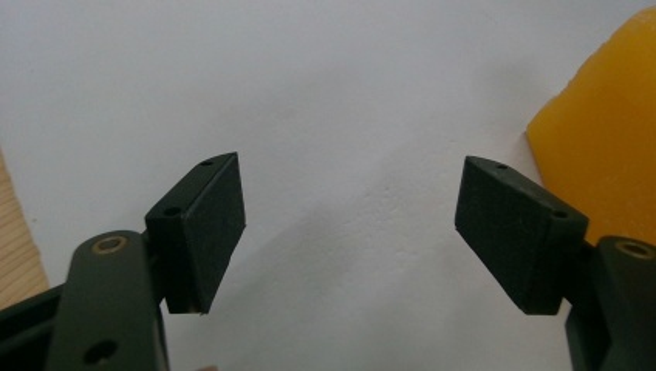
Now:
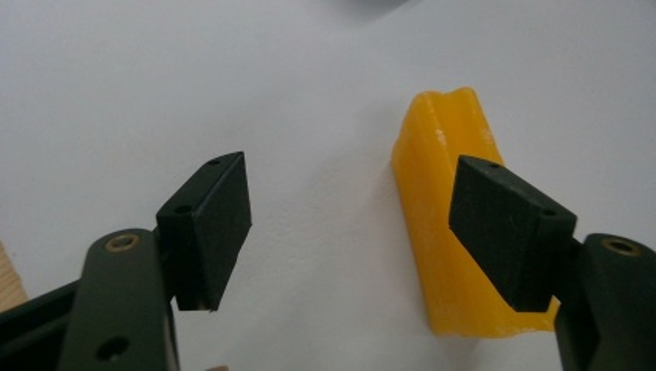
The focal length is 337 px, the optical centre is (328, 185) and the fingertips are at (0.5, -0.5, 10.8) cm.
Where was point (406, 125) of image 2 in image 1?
[592, 68]
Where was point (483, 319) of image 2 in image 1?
out of view
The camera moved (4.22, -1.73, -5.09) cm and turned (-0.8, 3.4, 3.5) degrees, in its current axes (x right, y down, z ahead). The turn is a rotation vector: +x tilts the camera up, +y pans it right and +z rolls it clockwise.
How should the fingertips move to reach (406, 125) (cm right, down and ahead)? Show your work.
Same point in image 1: (592, 68)
Lens distortion: small
With the camera's turn undone = (592, 68) rotated by (0.8, -3.4, -3.5) degrees = (555, 53)
Parallax in x = 555 - 406 = 149 px
Pixels from centre = 555 - 328 = 227 px
Depth = (focal length * move right - pixels from centre * move ahead) / parallax = (337 * 4.22 - 227 * (-5.09)) / 149 = (1422.14 - (-1155.43)) / 149 = 2577.57 / 149 = 17.3 cm
Right of the camera = (x - centre x) * depth / focal length = (406 - 328) * 17.3 / 337 = 4.0 cm
Down from the camera = (y - centre y) * depth / focal length = (125 - 185) * 17.3 / 337 = -3.1 cm
From the fingertips = (right, down, depth) - fingertips = (4.0, -3.1, 17.3) - (0.5, -0.5, 10.8) = (3.5, -2.6, 6.5) cm
Between the fingers? no
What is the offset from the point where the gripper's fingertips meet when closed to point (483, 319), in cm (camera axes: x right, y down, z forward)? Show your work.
Same point in image 1: out of view, so can't triangulate
Depth by eye: about 12.4 cm
Right of the camera = (x - centre x) * depth / focal length = (483 - 328) * 12.4 / 337 = 5.7 cm
Down from the camera = (y - centre y) * depth / focal length = (319 - 185) * 12.4 / 337 = 4.9 cm
From the fingertips = (right, down, depth) - fingertips = (5.7, 4.9, 12.4) - (0.5, -0.5, 10.8) = (5.2, 5.4, 1.6) cm
Between the fingers? no
